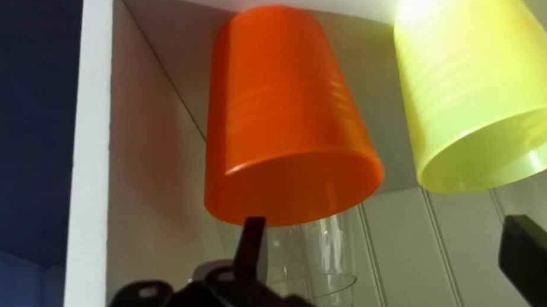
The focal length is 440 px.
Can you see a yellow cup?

Yes.

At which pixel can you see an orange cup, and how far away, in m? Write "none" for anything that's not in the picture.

(286, 94), 0.169 m

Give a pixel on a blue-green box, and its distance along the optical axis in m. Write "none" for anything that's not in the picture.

none

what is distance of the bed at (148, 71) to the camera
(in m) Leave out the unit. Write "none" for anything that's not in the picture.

none

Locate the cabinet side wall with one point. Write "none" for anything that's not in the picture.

(156, 171)

